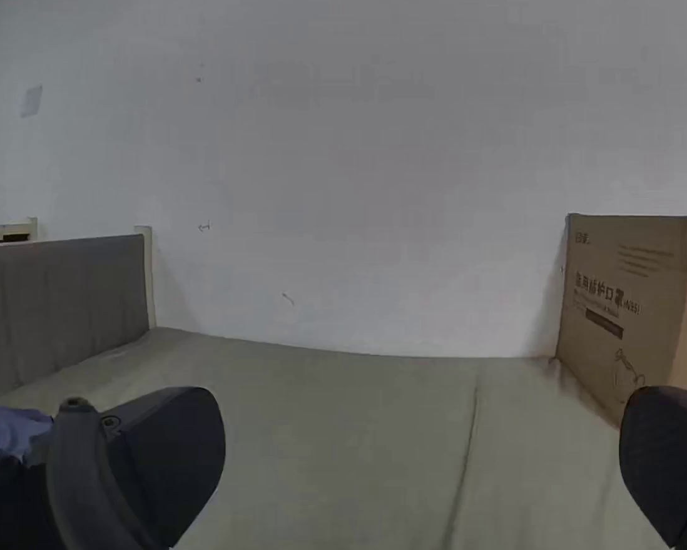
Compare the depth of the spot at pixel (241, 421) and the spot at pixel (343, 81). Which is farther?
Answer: The spot at pixel (343, 81)
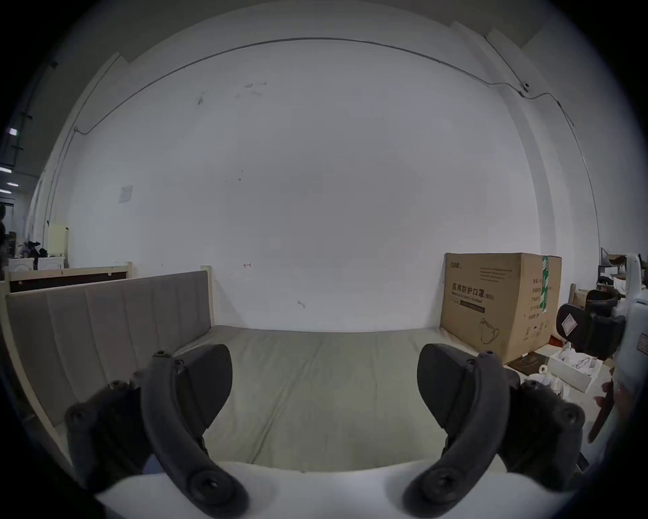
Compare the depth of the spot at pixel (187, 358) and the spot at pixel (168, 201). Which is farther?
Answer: The spot at pixel (168, 201)
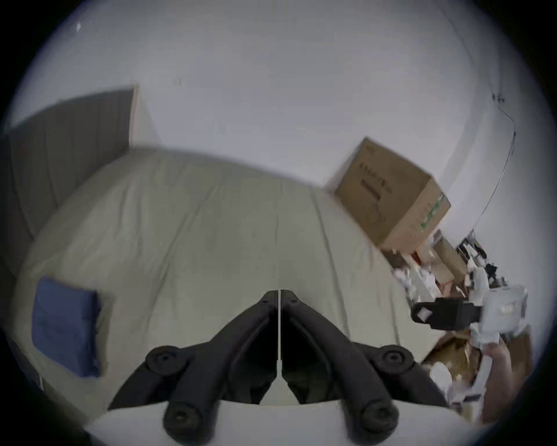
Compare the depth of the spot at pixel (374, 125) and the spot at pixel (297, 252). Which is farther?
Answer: The spot at pixel (374, 125)
